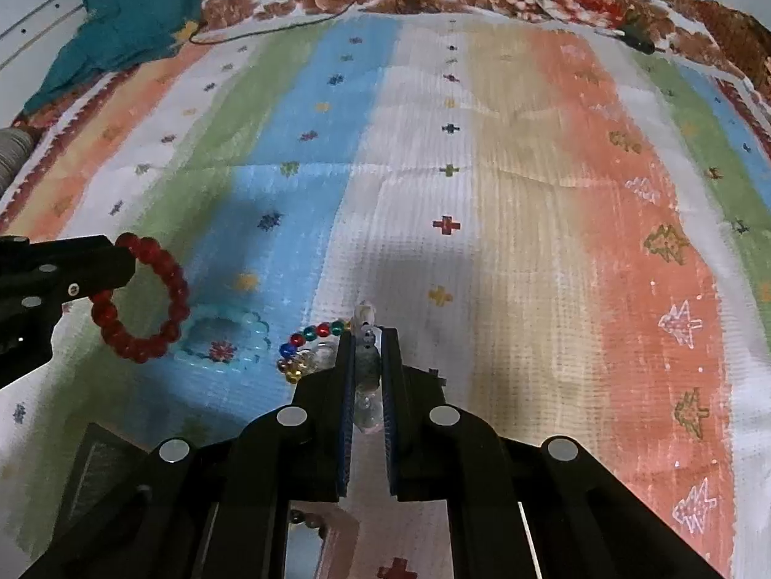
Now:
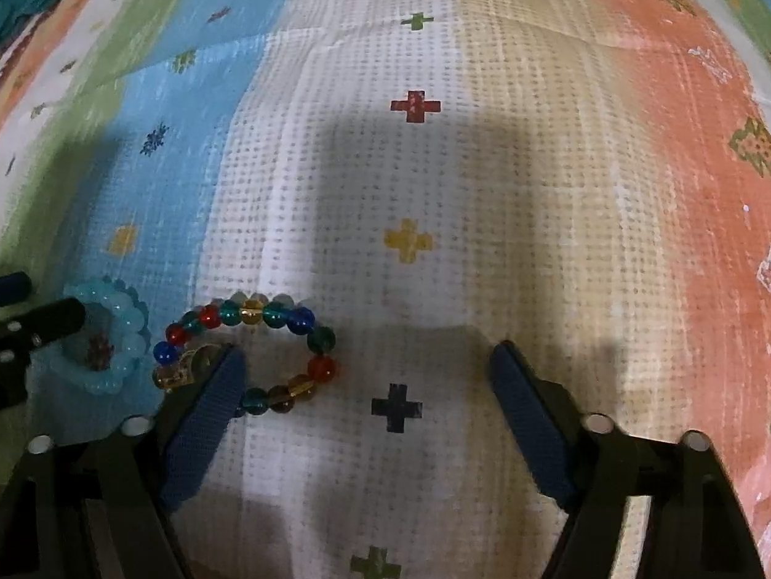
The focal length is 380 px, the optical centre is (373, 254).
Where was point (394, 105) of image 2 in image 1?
[434, 223]
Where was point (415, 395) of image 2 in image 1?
[442, 374]
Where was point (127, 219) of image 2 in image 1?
[251, 269]
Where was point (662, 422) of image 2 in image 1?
[588, 404]
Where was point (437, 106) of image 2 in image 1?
[458, 225]
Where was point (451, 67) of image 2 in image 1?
[467, 202]
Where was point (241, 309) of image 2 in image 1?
[345, 327]
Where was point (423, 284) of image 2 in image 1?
[448, 319]
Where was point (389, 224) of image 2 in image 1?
[430, 287]
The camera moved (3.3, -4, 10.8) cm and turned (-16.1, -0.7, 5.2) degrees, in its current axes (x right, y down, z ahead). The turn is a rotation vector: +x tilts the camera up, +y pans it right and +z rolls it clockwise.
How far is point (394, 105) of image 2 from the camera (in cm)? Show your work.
Match in image 1: (434, 223)
Lens distortion: too large to triangulate
Depth by eye: about 15.0 cm
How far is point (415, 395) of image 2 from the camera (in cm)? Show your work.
Match in image 1: (442, 374)
Lens distortion: small
Corrected for the turn = (442, 374) rotated by (16.1, 0.7, -5.2) degrees = (449, 257)
Shift in y = 257 - 395 = -138 px
Pixels from centre = 257 - 254 = 3 px
Depth = (focal length * move down - pixels from centre * move ahead) / shift = (380 * (-4) - 3 * 10.8) / (-138) = (-1520 - 32.4) / (-138) = -1552.4 / (-138) = 11.2 cm
